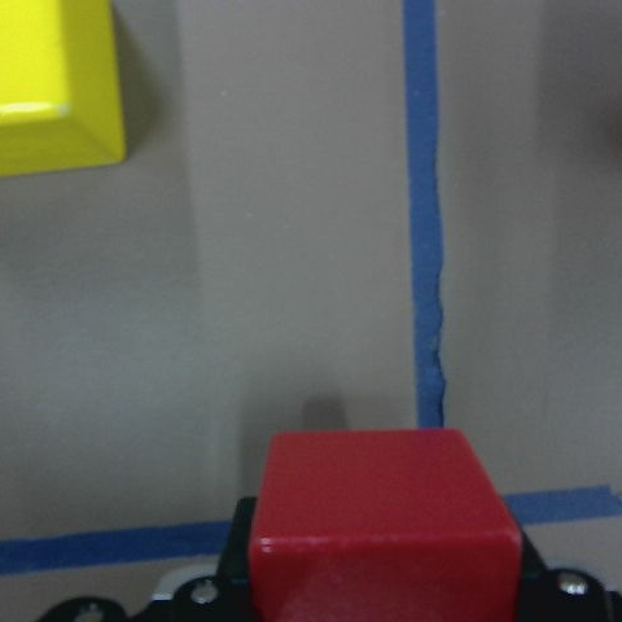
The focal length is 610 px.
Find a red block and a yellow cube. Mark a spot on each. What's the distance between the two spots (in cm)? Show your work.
Red block: pixel (382, 525), depth ≈ 11.9 cm
Yellow cube: pixel (11, 80), depth ≈ 12.9 cm
Offset in the image plane ≈ 12.0 cm
Depth offset = 12.9 - 11.9 = 1.0 cm
Straight-line distance = √(offset in the image plane² + depth offset²) = √(12.0² + 1.0²) = 12.0 cm
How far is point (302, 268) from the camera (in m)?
0.177
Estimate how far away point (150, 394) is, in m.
0.177
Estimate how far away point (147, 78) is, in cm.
16.9
